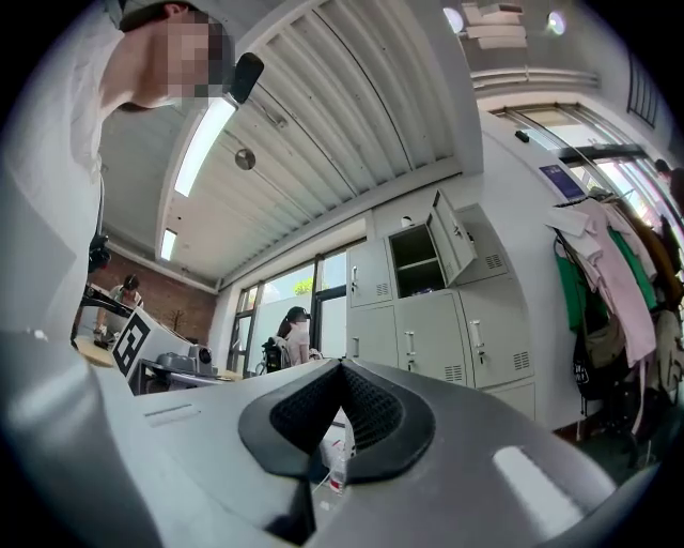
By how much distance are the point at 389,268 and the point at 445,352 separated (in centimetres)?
54.0

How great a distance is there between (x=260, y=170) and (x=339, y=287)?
167.8 centimetres

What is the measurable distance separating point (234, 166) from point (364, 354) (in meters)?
2.171

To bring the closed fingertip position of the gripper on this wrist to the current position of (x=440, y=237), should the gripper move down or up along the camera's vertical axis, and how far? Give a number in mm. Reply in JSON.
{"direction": "up", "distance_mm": 258}

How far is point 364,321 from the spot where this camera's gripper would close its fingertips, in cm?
79.9

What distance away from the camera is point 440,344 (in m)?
0.602

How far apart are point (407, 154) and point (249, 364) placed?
3.609 m

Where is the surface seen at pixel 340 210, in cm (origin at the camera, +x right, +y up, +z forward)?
(-4.0, 84.2, 199.3)

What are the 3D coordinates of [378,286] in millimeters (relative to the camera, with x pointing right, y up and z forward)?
(206, -62, 924)

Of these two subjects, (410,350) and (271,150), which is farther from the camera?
(271,150)

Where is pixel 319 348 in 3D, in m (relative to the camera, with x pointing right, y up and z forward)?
(-0.293, -0.873, 1.831)

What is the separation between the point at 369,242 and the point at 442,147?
1.453m

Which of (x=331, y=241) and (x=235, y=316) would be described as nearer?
(x=331, y=241)

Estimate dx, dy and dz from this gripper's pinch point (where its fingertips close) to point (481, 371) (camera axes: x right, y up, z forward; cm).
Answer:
(53.8, -31.7, 34.6)

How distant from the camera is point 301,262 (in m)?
2.553

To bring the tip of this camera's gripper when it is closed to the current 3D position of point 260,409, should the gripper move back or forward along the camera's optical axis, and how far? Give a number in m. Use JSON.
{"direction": "back", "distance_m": 0.057}

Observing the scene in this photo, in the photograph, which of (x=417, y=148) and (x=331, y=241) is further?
(x=331, y=241)

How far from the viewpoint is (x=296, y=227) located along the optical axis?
2.302 m

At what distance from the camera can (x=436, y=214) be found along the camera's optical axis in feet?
2.519

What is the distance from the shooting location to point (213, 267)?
8.984 feet

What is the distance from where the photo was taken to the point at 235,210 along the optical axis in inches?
73.53

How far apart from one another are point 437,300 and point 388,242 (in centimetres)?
49.2

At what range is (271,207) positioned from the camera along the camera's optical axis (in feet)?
6.369

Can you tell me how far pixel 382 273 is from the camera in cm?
95.1

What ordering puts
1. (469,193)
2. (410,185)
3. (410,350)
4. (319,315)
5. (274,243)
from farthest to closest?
(274,243), (319,315), (410,185), (469,193), (410,350)

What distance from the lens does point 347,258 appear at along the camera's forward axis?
1.157 m

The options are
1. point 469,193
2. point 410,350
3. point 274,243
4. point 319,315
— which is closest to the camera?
point 410,350
